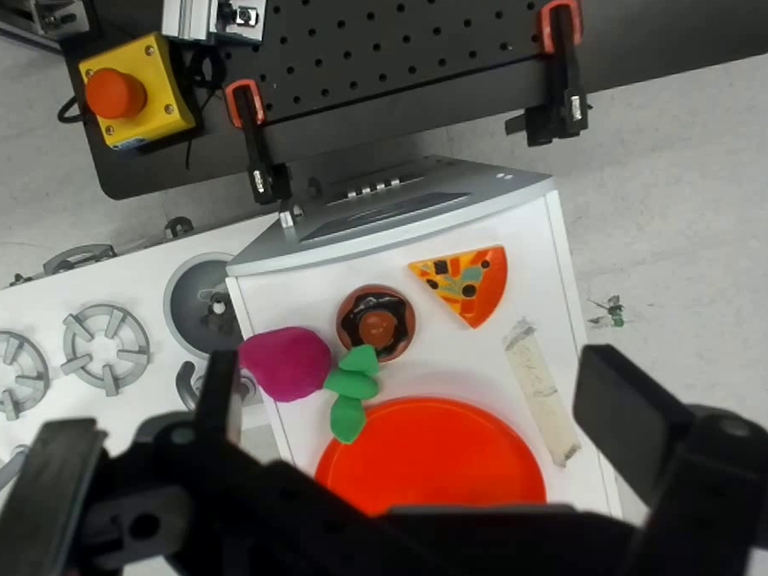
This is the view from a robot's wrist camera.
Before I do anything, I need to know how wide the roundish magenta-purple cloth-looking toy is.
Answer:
6.1 cm.
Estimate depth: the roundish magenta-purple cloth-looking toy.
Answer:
45.6 cm.
